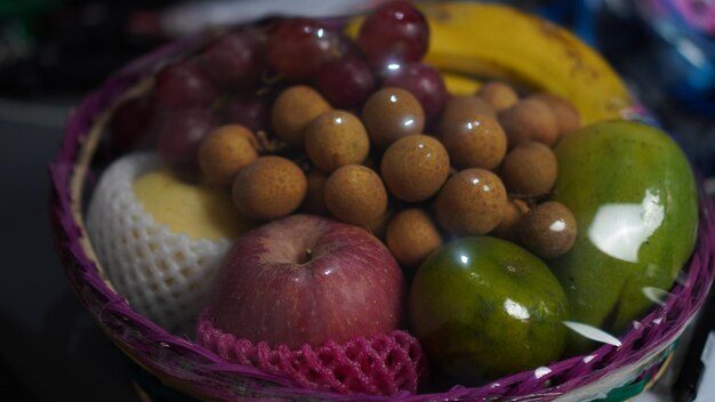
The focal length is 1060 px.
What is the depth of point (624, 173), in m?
0.465
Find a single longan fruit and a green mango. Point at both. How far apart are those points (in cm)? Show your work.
Single longan fruit: pixel (268, 189), depth ≈ 44.8 cm
Green mango: pixel (623, 220), depth ≈ 45.4 cm
Offset across the image ≈ 15.2 cm
Depth offset = 45.4 - 44.8 = 0.6 cm
Distance = sqrt(offset across the image^2 + depth offset^2) = sqrt(15.2^2 + 0.6^2) = 15.2 cm
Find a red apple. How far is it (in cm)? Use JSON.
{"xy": [307, 283], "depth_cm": 42.0}
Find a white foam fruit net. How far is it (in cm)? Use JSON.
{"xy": [149, 251], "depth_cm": 47.6}
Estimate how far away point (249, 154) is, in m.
0.473
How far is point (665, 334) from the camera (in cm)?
42.3
